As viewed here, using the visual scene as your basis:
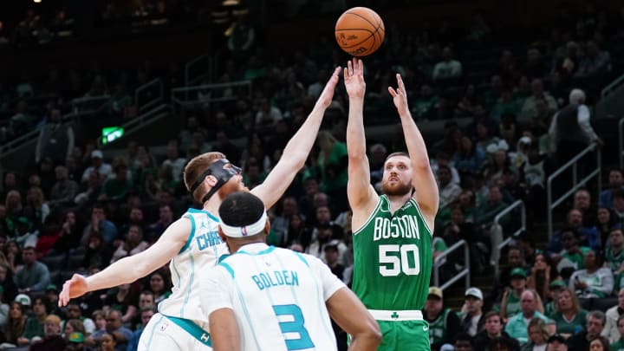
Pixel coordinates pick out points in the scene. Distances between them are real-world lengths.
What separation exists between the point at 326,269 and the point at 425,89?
54.7ft

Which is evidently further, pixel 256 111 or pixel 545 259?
pixel 256 111

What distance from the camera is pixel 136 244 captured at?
61.1ft

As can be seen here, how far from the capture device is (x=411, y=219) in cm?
880

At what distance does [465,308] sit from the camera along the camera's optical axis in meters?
14.8

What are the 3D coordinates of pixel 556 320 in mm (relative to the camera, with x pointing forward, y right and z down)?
(13922, 2926, 1730)

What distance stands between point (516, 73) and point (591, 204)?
4.91m

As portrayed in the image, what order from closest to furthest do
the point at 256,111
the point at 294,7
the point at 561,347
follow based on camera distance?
1. the point at 561,347
2. the point at 256,111
3. the point at 294,7

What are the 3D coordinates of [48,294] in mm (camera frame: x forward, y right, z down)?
(17875, -4037, 1822)

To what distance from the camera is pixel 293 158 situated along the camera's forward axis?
7457 millimetres

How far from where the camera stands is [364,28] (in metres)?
9.52

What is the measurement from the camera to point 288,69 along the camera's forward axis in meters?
24.8

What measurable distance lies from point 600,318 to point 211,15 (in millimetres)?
19163

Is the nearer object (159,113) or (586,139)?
(586,139)

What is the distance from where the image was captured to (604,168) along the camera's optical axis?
61.9ft

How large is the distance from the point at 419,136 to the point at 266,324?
3.69 metres

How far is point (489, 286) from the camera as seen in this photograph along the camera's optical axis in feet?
55.2

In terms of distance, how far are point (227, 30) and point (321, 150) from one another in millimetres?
11098

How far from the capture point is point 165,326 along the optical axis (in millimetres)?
7434

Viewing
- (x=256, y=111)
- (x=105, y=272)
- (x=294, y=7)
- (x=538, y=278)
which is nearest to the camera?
(x=105, y=272)

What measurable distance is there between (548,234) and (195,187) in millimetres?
11028

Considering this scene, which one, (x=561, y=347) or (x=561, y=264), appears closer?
(x=561, y=347)

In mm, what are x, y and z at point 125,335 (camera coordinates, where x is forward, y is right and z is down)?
(15641, -2508, 2153)
